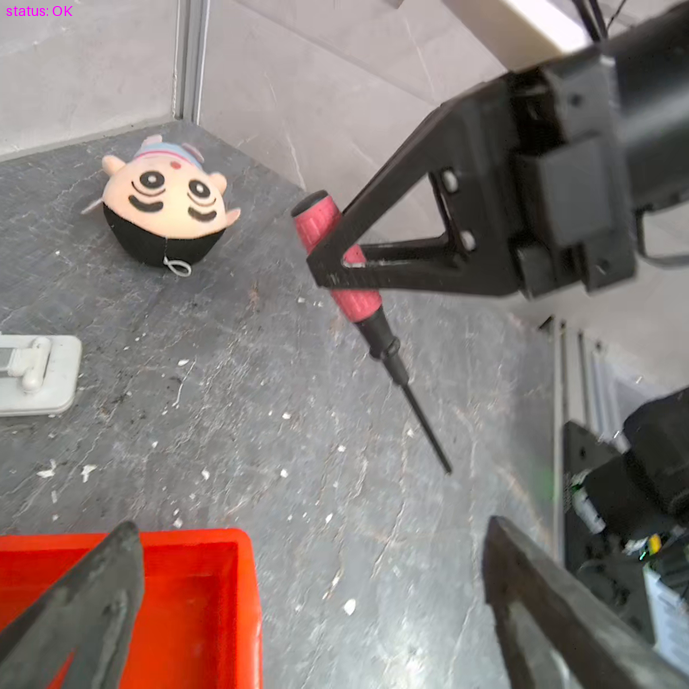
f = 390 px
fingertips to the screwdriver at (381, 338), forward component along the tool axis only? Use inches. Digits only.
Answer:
4.1
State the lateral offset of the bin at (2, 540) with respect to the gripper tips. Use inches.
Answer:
left 6.0
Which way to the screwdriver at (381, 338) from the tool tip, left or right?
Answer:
right
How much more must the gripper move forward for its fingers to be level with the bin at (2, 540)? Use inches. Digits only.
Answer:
2.7
